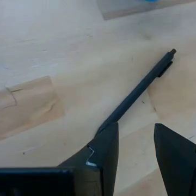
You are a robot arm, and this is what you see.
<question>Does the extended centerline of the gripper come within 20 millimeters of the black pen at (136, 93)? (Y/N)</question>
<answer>Y.</answer>
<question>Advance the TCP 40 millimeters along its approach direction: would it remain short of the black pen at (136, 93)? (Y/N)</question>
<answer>Y.</answer>
